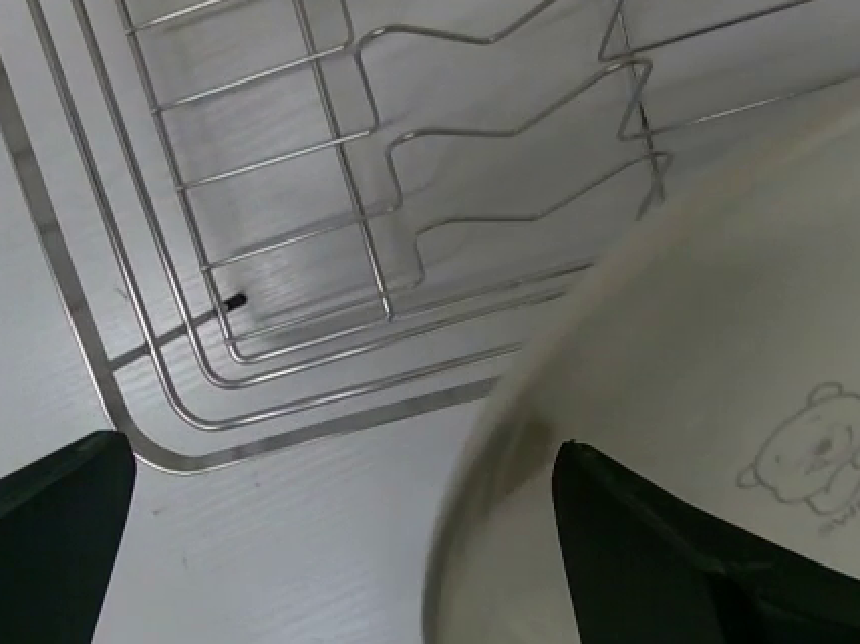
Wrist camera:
Operator: How far does the bear-print cream plate @ [792, 349] sit to either side of the jaws, in mm?
Robot: right 89
Operator: How far from the camera would you say the bear-print cream plate @ [792, 349] is, in mm? Leave out the unit.
Robot: 155
